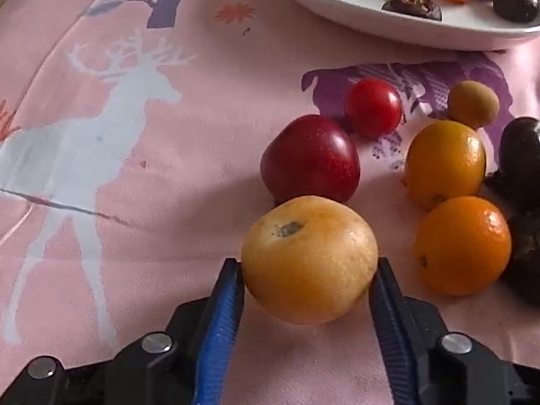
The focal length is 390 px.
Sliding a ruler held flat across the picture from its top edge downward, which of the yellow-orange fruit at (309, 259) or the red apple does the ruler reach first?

the red apple

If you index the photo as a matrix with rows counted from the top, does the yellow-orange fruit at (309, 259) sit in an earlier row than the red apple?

no

